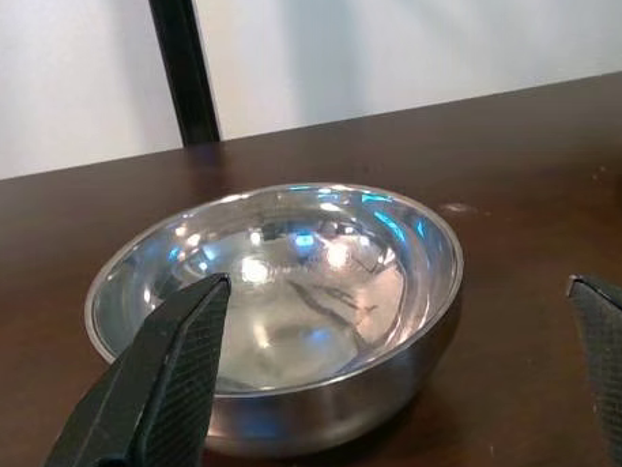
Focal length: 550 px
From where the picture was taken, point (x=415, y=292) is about 10.1 inches away.
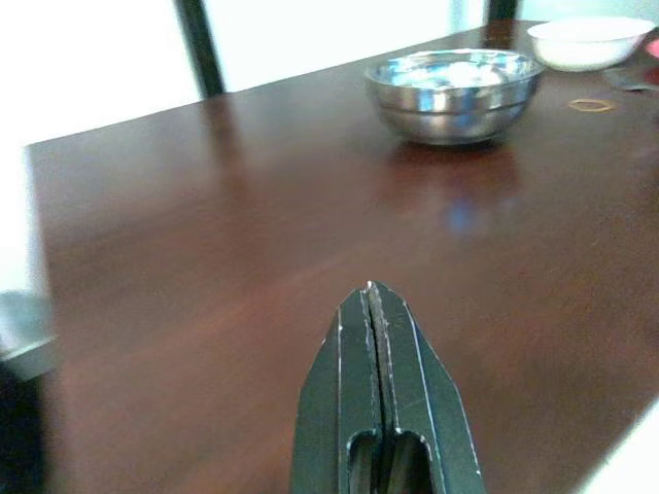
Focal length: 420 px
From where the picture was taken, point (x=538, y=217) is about 11.8 inches away.
